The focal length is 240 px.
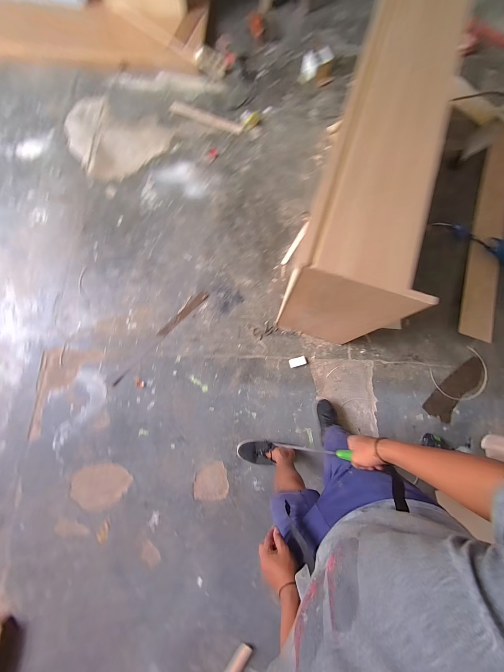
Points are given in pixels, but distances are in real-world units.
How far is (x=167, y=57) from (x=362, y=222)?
7.087 feet

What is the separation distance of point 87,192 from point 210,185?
0.786 meters

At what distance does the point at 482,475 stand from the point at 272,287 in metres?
1.157

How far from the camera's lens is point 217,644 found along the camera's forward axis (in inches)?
40.94

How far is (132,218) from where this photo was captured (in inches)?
57.74

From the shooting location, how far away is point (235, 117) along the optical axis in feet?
5.434

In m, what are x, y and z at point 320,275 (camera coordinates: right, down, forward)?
(0.201, -0.179, 0.697)

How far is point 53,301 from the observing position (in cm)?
135.3

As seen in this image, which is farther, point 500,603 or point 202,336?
point 202,336

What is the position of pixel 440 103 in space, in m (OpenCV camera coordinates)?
(0.602, -0.743, 0.760)

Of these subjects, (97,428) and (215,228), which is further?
(215,228)

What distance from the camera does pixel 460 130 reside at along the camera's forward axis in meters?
1.611

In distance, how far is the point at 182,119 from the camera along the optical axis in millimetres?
1654

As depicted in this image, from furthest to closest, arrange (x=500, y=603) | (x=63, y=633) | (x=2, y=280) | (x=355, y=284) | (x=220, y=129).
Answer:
1. (x=220, y=129)
2. (x=2, y=280)
3. (x=63, y=633)
4. (x=355, y=284)
5. (x=500, y=603)

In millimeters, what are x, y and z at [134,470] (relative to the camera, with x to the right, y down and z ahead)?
(-586, 668, 1180)

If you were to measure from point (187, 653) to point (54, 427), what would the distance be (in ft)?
3.873

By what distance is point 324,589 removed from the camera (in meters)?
0.255

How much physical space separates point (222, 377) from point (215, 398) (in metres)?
0.116

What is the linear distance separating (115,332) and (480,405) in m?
2.041

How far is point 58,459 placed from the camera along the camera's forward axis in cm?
118.5

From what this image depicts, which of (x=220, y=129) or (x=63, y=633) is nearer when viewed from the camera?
(x=63, y=633)

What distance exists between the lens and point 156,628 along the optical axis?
1.058 m

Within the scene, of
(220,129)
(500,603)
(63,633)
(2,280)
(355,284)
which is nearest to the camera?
(500,603)
